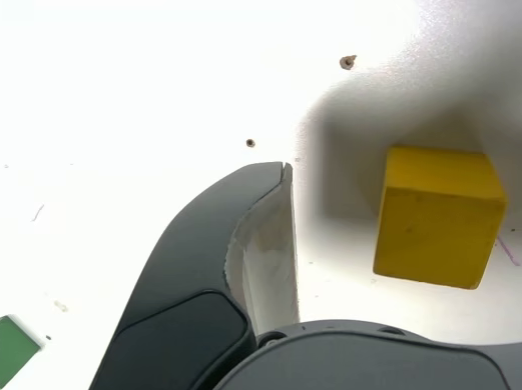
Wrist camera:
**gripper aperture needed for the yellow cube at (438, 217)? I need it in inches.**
1.6

